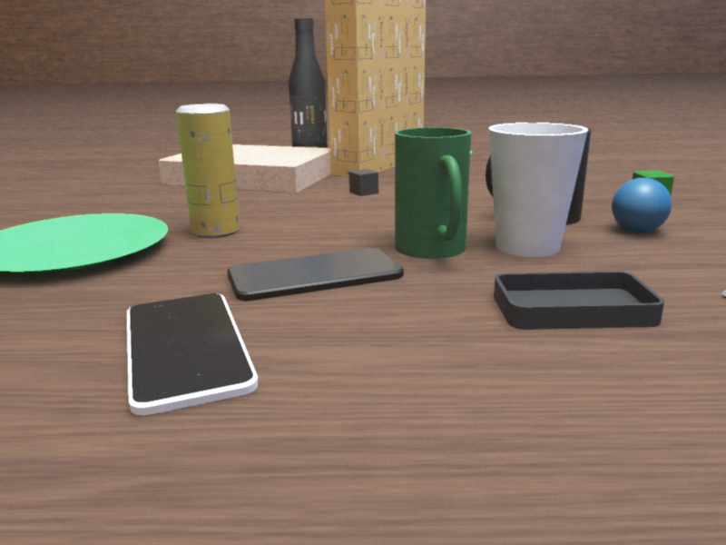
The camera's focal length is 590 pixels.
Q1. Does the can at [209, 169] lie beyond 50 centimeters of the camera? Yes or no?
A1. yes

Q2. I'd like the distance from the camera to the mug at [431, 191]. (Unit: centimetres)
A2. Close to 53.7 centimeters.

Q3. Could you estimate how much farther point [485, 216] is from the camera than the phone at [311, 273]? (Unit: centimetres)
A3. 18.9 centimeters behind.

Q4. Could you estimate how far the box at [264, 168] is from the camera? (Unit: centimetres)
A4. Its depth is about 82.3 centimeters.

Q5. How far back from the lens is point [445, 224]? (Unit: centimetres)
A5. Around 54.9 centimeters.

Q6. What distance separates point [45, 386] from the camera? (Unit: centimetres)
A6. About 35.7 centimeters.

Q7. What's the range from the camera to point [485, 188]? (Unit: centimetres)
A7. It's 83.0 centimeters away.

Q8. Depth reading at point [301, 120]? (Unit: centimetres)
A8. I'd estimate 96.9 centimeters.

